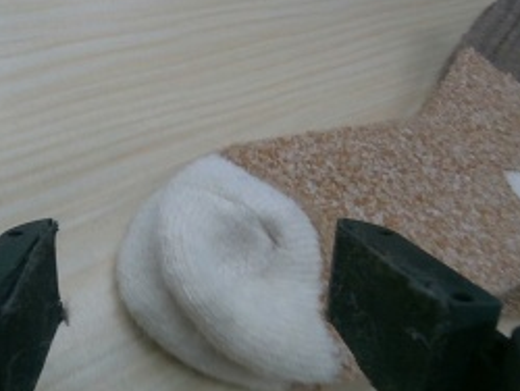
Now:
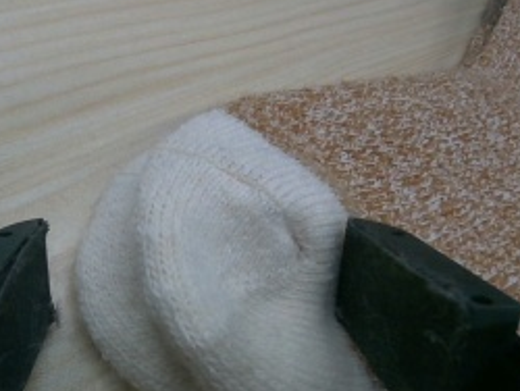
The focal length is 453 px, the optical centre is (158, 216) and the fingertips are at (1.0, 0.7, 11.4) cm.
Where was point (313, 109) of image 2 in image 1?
[284, 151]
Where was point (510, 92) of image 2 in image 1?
[447, 134]
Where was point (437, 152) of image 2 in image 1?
[381, 181]
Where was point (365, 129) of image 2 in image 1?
[324, 165]
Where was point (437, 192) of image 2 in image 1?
[381, 210]
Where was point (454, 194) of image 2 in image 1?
[394, 211]
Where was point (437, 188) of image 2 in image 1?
[380, 207]
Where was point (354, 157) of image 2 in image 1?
[317, 184]
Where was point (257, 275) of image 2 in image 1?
[245, 262]
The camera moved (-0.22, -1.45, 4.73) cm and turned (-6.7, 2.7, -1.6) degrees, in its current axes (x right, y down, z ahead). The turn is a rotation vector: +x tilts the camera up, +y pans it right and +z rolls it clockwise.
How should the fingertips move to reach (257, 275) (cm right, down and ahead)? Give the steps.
In image 1: (245, 262)
Lens distortion: small
Without the rotation = (245, 262) rotated by (6.7, -2.7, 1.6) degrees = (222, 211)
Parallax in y = 211 - 275 = -64 px
Pixels from centre = 211 - 216 = -5 px
Depth = (focal length × move down - pixels from centre × move ahead) / parallax = (453 × (-1.45) - (-5) × 4.73) / (-64) = (-656.85 - (-23.65)) / (-64) = -633.2 / (-64) = 9.9 cm
Right of the camera = (x - centre x) × depth / focal length = (257 - 158) × 9.9 / 453 = 2.2 cm
Down from the camera = (y - centre y) × depth / focal length = (275 - 216) × 9.9 / 453 = 1.3 cm
From the fingertips = (right, down, depth) - fingertips = (2.2, 1.3, 9.9) - (1.0, 0.7, 11.4) = (1.2, 0.6, -1.5) cm
Would closing now pinch that exact spot? yes
